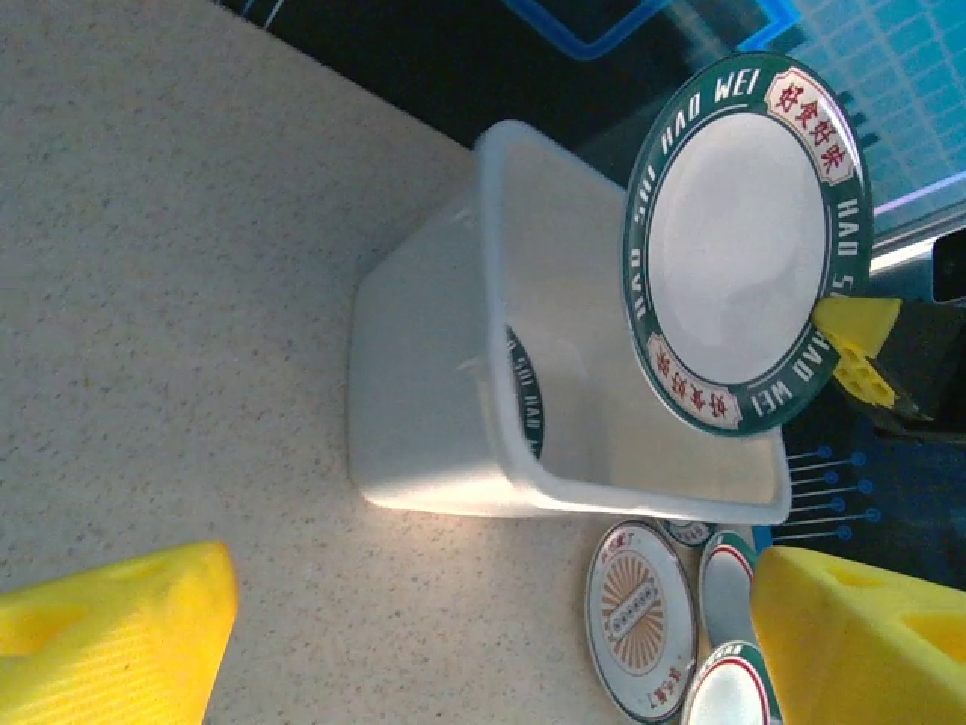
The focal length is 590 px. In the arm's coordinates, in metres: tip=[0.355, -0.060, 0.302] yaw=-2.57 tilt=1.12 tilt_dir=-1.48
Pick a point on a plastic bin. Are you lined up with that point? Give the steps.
Plastic bin: pixel (521, 256)
Where the gripper would land, going straight down: (83, 620)
Error right in the image ≈ 0.217 m
Error up in the image ≈ 0.276 m
Image right, in the arm's axes = (cos(yaw), sin(yaw)) = (cos(-2.57), sin(-2.57)) = (-0.841, -0.541)
Image up, in the arm's axes = (-sin(yaw), cos(yaw)) = (0.541, -0.841)
Move = error right · image right + error up · image up = 0.217 · (-0.841, -0.541) + 0.276 · (0.541, -0.841) = (-0.033, -0.350) m
Goal = tip + move = (0.355, -0.060) + (-0.033, -0.350) = (0.322, -0.410) m
Length of the move = √((-0.033)² + (-0.350)²) = 0.352 m
Lined up (within 0.02 m)? 0.352 ≥ 0.02, so no
